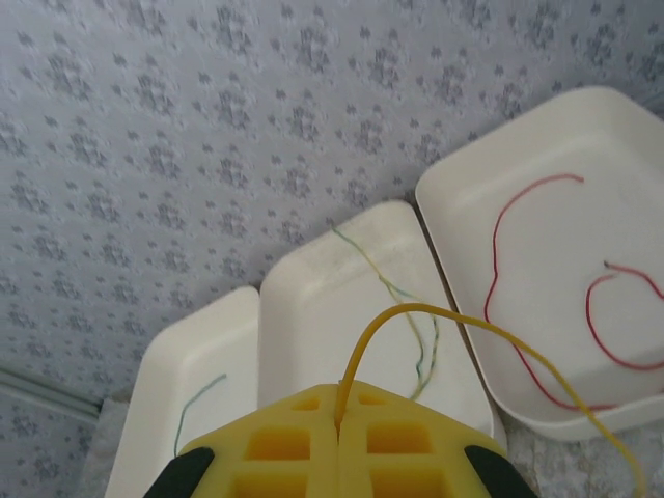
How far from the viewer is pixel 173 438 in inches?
24.75

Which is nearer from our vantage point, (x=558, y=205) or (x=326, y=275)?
(x=558, y=205)

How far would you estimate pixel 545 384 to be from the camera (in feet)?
1.266

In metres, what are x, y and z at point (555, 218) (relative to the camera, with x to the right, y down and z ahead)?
(0.268, -0.038, 0.486)

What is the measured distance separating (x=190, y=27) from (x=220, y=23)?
31mm

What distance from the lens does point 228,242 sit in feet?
2.008

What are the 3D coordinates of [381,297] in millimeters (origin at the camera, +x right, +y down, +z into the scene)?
(67, 67, 567)

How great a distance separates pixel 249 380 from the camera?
2.011 ft

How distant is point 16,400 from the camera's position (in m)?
0.743

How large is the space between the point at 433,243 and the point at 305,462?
43.7 centimetres

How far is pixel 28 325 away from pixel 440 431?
81.6 cm

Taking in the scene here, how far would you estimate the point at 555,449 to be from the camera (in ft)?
1.167

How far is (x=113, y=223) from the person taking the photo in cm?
56.5

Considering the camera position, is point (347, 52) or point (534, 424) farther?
point (347, 52)

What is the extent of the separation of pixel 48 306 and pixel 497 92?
0.748 m

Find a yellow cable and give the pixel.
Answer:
(467,321)

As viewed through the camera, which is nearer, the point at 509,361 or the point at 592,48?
the point at 509,361

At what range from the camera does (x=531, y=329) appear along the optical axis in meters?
0.425
